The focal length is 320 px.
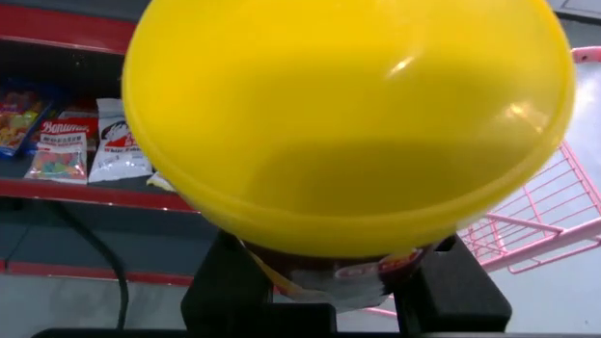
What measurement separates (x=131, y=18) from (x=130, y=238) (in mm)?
860

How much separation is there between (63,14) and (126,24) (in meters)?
0.08

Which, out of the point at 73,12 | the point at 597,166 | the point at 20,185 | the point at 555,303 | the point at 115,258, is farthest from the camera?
the point at 597,166

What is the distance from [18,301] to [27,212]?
0.28 meters

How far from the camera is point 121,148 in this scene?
2.431 ft

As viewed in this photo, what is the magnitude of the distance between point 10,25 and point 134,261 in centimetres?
80.3

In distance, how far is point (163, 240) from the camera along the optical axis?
3.510ft

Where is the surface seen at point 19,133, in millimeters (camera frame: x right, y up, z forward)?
(-657, 84, 733)

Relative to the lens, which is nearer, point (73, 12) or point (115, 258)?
point (73, 12)

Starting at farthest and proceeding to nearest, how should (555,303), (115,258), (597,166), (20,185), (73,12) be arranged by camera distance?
(597,166) → (555,303) → (115,258) → (20,185) → (73,12)

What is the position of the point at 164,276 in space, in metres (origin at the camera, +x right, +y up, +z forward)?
(-0.439, -0.348, 1.013)

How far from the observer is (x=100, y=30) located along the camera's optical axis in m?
0.40

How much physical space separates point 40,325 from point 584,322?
1987 millimetres

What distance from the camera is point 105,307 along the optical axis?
3.205 feet

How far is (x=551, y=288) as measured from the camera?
137.1 centimetres

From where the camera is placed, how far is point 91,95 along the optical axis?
87.0 centimetres

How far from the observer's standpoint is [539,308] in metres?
1.31

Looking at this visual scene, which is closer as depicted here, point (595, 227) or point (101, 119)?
point (595, 227)

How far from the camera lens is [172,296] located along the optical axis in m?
1.03

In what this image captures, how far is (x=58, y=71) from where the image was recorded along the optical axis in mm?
816

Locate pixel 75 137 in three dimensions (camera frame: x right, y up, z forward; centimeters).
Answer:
(-52.4, 7.4, 73.0)

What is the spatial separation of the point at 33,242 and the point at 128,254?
29.5cm

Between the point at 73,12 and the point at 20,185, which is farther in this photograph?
the point at 20,185
